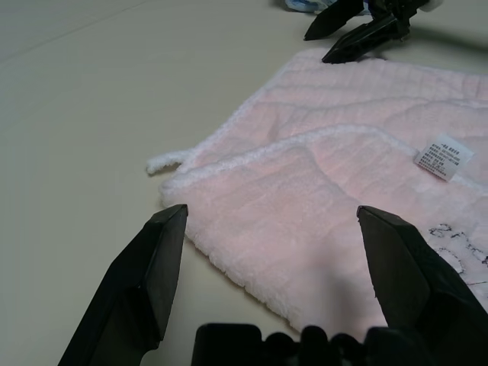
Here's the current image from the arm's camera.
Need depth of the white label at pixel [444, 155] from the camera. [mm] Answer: Depth: 217 millimeters.
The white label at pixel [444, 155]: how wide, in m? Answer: Just about 0.028 meters.
